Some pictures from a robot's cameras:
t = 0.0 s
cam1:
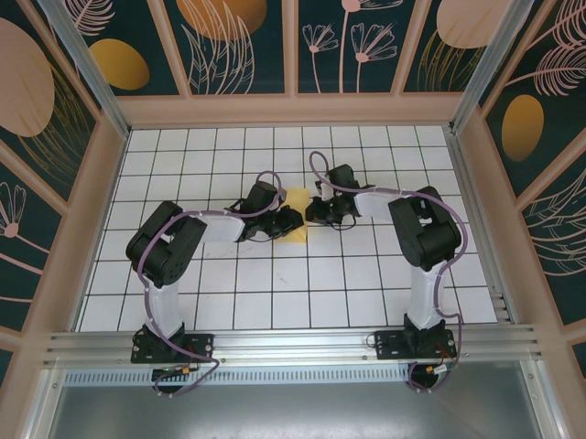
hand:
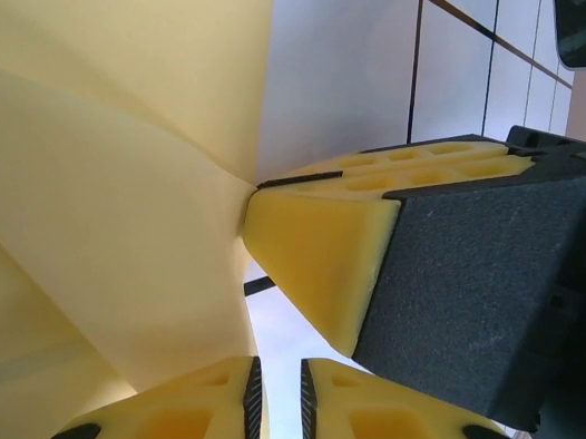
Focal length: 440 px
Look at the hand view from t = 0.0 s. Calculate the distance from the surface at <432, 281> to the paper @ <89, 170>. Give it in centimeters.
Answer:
Roughly 6.9 centimetres
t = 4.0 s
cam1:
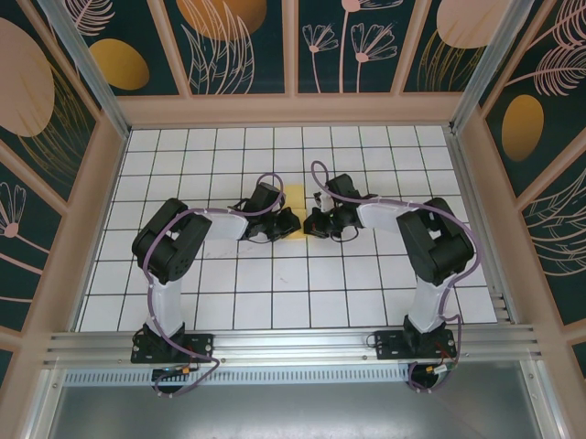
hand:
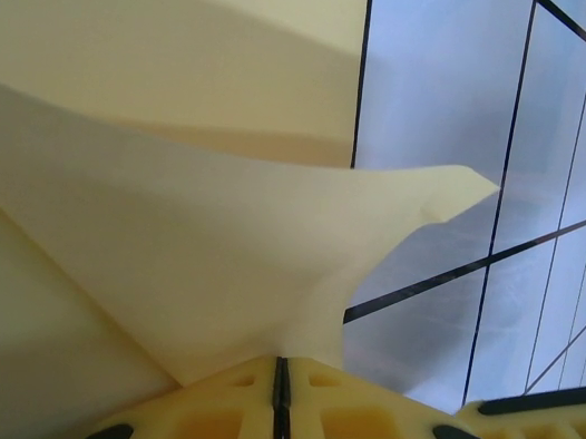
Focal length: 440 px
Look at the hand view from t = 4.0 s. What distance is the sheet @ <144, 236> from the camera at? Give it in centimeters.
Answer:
Roughly 6.6 centimetres
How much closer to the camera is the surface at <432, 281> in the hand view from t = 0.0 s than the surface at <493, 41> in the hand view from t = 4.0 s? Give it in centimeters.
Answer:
5.7 centimetres
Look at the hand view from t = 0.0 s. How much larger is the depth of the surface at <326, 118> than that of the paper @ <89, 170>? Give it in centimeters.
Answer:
Roughly 5.7 centimetres
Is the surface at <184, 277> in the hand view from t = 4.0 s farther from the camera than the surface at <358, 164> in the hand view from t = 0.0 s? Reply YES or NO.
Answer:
NO
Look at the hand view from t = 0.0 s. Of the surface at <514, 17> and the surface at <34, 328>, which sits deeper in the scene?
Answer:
The surface at <514, 17>
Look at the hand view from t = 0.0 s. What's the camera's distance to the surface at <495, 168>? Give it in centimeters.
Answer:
Roughly 9.5 centimetres
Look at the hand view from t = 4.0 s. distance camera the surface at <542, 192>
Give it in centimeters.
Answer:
Roughly 21.4 centimetres
